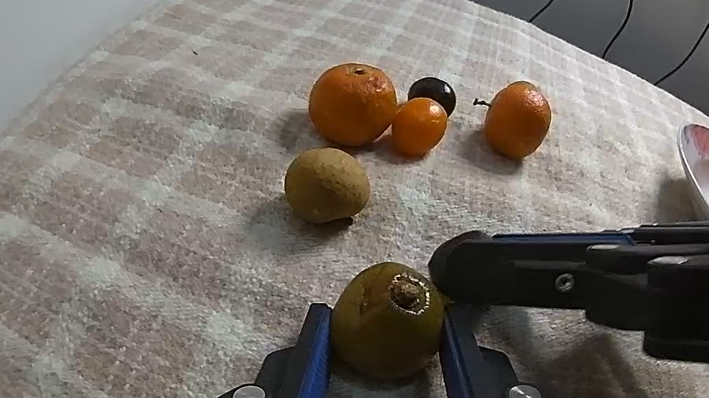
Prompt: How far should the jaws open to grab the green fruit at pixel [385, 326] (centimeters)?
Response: 3.0cm

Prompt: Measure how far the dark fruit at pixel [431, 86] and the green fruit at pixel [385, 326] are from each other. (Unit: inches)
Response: 5.6in

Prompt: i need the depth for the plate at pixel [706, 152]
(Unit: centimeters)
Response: 25.0cm

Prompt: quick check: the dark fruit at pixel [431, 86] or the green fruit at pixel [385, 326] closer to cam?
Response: the green fruit

